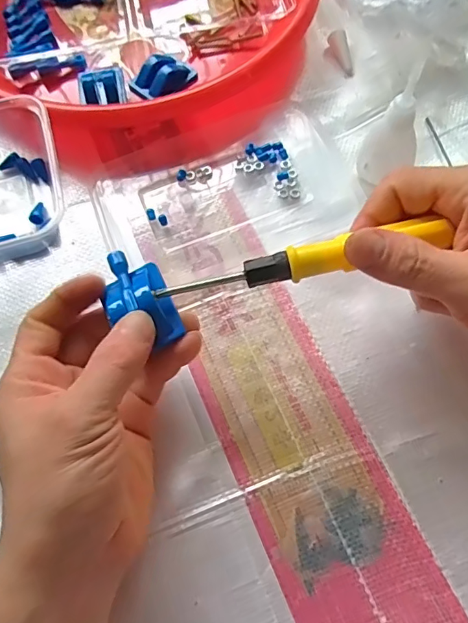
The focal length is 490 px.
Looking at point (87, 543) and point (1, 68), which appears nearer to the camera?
point (87, 543)

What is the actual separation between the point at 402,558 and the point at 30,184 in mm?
330

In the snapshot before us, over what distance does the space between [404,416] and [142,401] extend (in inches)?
5.64

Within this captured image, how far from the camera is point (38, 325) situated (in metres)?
0.244

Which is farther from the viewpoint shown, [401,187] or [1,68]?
[1,68]

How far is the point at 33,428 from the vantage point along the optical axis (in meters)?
0.200

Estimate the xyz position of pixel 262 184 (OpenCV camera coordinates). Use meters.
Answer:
(0.019, -0.087, 0.333)

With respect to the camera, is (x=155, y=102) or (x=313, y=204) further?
(x=155, y=102)

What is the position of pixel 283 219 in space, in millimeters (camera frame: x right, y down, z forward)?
(33, -62, 326)

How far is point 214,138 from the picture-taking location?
358 millimetres

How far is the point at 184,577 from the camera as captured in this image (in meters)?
0.236

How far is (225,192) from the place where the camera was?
33.3 cm

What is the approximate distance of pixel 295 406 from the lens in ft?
0.894

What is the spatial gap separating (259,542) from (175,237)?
7.47 inches

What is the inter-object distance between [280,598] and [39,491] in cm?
12.9

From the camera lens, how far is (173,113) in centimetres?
36.7

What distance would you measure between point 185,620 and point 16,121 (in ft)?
1.069

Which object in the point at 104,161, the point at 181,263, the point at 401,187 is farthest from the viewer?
the point at 104,161

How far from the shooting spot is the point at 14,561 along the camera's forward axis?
0.609 feet

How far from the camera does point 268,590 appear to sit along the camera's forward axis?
236 mm

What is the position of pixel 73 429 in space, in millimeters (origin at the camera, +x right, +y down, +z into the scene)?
(-63, 47, 191)

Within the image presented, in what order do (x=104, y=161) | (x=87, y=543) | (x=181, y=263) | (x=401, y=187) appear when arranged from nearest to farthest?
(x=87, y=543), (x=401, y=187), (x=181, y=263), (x=104, y=161)

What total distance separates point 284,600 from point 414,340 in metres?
0.157
